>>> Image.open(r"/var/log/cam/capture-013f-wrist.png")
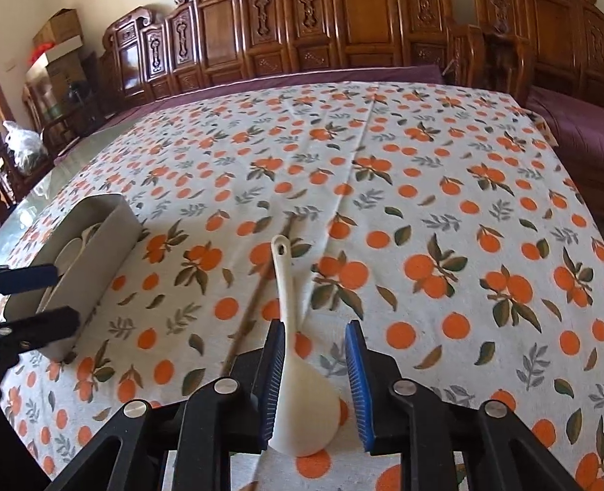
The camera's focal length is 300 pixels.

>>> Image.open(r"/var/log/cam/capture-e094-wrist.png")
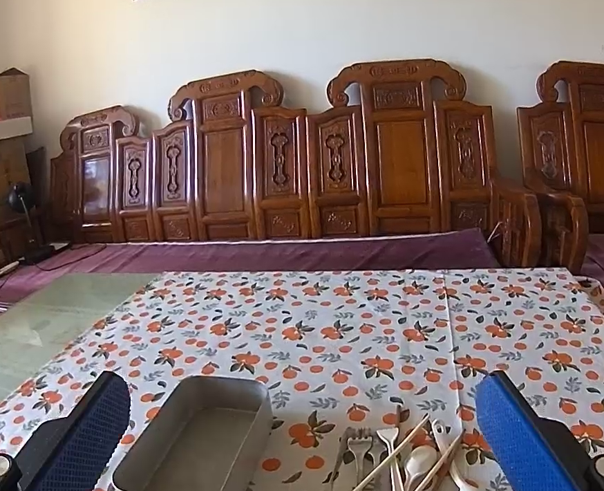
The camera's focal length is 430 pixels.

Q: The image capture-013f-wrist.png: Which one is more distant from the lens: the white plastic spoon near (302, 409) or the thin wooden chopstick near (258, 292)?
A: The thin wooden chopstick
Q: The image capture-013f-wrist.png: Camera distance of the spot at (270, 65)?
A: 120.0 centimeters
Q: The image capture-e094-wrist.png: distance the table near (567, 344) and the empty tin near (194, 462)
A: 56.7 centimeters
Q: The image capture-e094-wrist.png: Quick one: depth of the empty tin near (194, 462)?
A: 43.7 centimeters
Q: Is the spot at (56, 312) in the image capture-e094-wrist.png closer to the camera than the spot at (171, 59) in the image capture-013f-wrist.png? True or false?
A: True
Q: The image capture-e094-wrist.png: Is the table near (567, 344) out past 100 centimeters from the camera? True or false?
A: False
